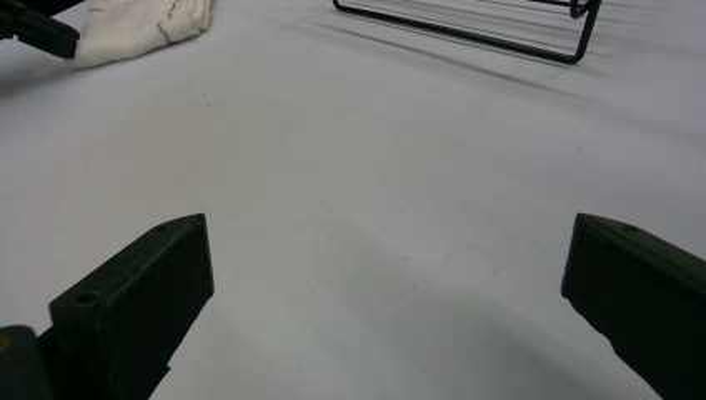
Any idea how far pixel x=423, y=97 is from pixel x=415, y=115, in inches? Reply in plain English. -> approx 0.6 inches
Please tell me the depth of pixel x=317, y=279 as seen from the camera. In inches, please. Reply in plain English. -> Somewhere near 6.0 inches.
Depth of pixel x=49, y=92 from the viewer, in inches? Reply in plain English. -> Roughly 13.2 inches from the viewpoint.
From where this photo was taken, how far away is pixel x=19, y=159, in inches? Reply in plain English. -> Roughly 10.7 inches.
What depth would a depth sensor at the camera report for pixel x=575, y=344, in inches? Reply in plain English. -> I'd estimate 4.6 inches.
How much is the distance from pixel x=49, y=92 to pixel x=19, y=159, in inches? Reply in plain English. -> Looks like 3.9 inches.
